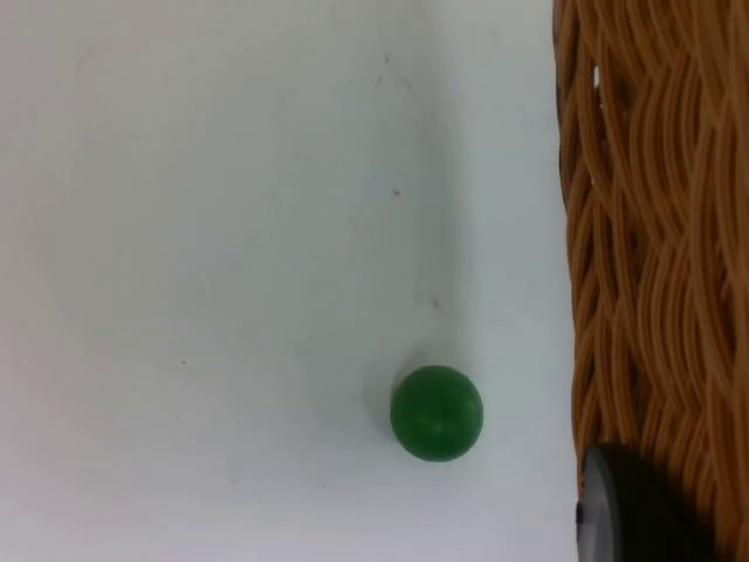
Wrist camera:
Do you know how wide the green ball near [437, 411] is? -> I'd put it at 43 millimeters.
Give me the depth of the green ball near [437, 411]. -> The camera is 322 millimeters from the green ball near [437, 411].
